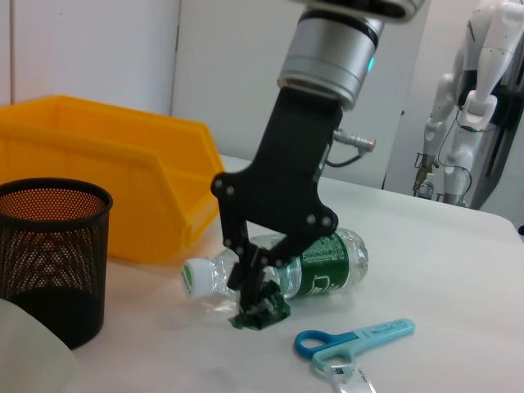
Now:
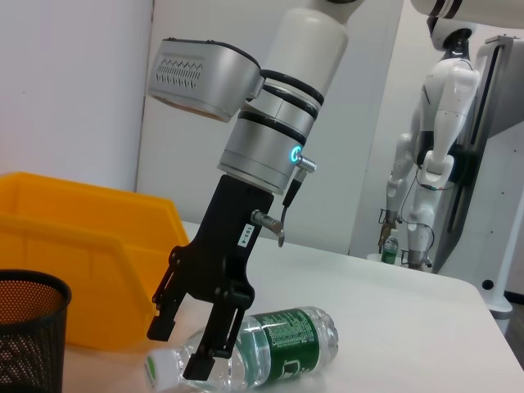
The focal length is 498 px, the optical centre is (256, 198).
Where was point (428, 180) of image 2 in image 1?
[469, 121]
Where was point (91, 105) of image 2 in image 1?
[126, 31]
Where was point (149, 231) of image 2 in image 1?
[184, 154]
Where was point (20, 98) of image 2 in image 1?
[57, 20]
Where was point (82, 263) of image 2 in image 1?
[121, 178]
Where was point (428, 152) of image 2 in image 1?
[470, 92]
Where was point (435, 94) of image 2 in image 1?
[480, 30]
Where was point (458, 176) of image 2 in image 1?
[501, 118]
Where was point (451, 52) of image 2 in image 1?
out of view
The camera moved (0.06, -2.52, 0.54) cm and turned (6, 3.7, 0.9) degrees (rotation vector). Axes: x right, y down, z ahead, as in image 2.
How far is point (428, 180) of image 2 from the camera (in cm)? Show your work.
Match in image 1: (469, 121)
Lens distortion: small
With the camera's turn undone = (469, 121) rotated by (-6, -3.7, -0.9) degrees = (429, 172)
Disparity in y = 172 - 180 = -8 px, too small to triangulate
Depth by eye ≈ 180.2 cm
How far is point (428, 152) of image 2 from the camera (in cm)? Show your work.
Match in image 1: (470, 92)
Lens distortion: small
With the camera's turn undone = (470, 92) rotated by (-6, -3.7, -0.9) degrees = (428, 145)
Disparity in y = 145 - 152 = -7 px, too small to triangulate
Depth by eye ≈ 183.1 cm
